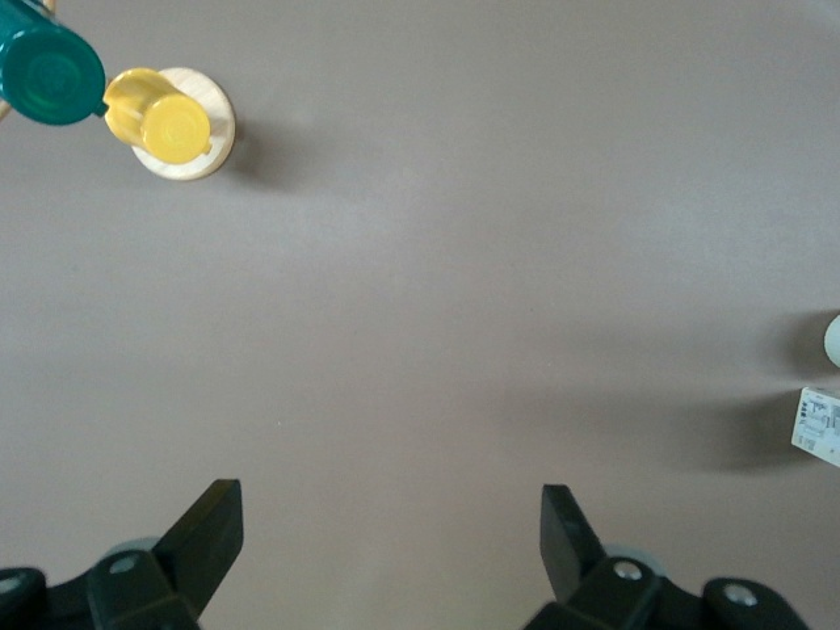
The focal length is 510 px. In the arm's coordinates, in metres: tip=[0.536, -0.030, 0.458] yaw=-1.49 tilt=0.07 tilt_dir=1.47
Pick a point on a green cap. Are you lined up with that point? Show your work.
Green cap: pixel (50, 72)
Going straight down, the gripper lands at: (444, 342)
Offset right in the image ≈ -0.250 m
Offset up in the image ≈ 0.220 m
Image right, in the arm's axes = (cos(yaw), sin(yaw)) = (cos(-1.49), sin(-1.49)) = (0.081, -0.997)
Image up, in the arm's axes = (-sin(yaw), cos(yaw)) = (0.997, 0.081)
Move = offset right × image right + offset up × image up = -0.250 × (0.081, -0.997) + 0.220 × (0.997, 0.081) = (0.199, 0.267) m
Goal = tip + move = (0.536, -0.030) + (0.199, 0.267) = (0.735, 0.237) m
Distance to move = √(0.199² + 0.267²) = 0.333 m
Lined up (within 0.02 m)? 0.333 ≥ 0.02, so no
